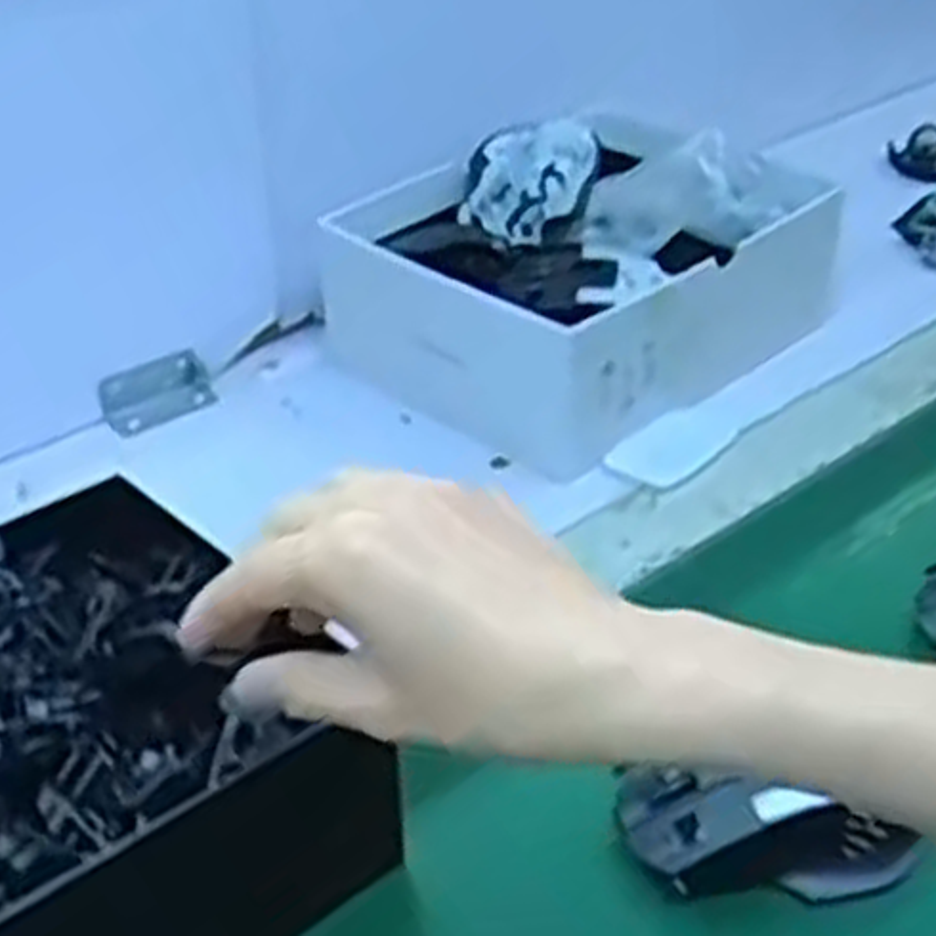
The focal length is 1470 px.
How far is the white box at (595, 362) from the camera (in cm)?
83.8
